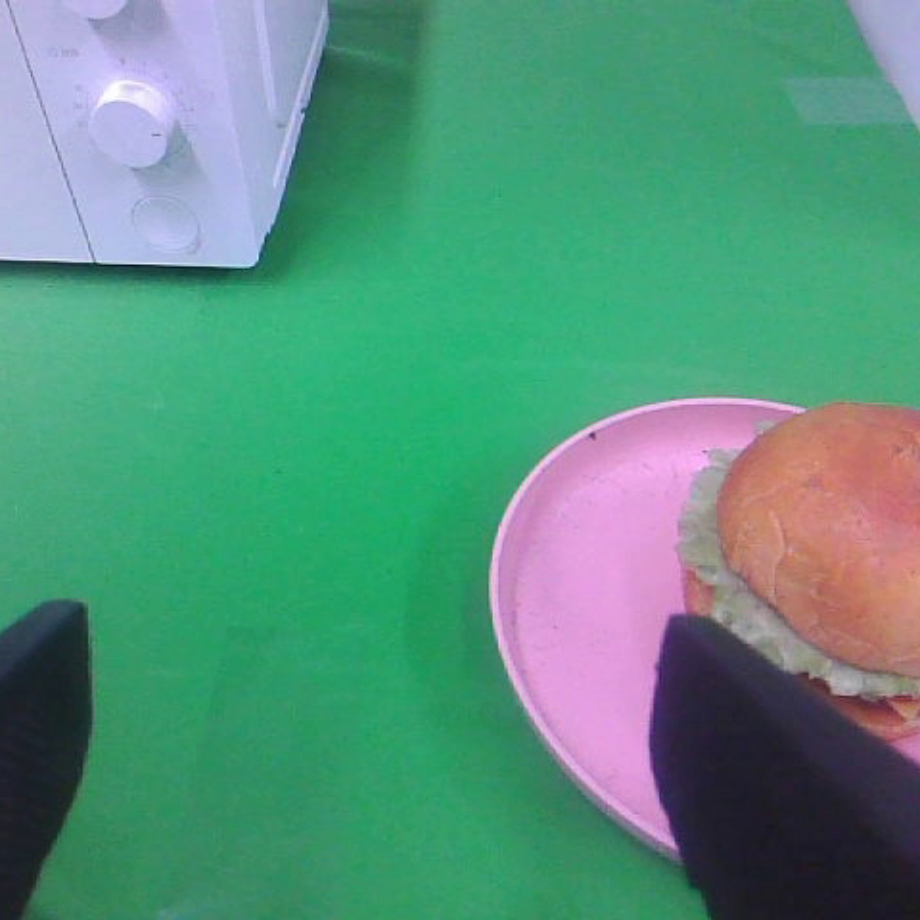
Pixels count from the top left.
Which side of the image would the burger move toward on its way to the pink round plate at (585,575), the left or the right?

Left.

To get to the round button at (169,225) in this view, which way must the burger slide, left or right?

Left.

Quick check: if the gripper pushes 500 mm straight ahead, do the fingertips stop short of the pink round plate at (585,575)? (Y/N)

N.

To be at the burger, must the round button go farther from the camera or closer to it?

Closer.

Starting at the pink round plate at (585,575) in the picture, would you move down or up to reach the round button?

Up.

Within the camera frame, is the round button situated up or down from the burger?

Up.

